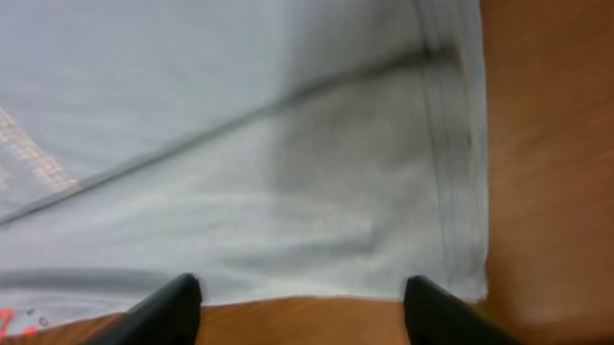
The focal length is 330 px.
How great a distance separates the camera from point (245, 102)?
16.7 cm

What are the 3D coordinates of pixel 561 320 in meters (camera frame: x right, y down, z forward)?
(0.179, 0.105, 0.229)

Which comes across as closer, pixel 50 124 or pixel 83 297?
pixel 50 124

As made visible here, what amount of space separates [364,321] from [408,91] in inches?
7.53

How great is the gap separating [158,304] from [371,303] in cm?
20.6

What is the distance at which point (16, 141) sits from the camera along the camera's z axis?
7.96 inches

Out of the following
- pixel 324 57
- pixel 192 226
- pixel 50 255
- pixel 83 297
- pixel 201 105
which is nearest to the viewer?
pixel 324 57

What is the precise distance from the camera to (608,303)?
21.3 centimetres

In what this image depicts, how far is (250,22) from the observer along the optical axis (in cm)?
14.5

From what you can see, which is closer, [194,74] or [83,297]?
[194,74]

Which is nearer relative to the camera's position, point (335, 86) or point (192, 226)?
point (335, 86)

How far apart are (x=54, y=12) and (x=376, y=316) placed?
10.99 inches

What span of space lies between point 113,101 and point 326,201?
0.134 metres

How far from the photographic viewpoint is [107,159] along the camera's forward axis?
0.657ft

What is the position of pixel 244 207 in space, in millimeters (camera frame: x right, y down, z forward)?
(-40, 23, 208)

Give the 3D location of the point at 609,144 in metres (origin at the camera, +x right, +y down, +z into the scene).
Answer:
(0.144, -0.013, 0.155)

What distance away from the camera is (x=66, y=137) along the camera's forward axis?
0.639ft

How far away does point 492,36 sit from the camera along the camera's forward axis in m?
0.136

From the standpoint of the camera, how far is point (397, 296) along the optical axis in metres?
0.237

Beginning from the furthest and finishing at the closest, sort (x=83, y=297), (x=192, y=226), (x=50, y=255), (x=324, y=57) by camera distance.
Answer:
(x=83, y=297), (x=50, y=255), (x=192, y=226), (x=324, y=57)

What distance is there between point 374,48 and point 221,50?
7.2cm

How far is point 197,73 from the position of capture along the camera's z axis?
0.529 feet

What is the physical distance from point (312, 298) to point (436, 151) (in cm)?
15.1
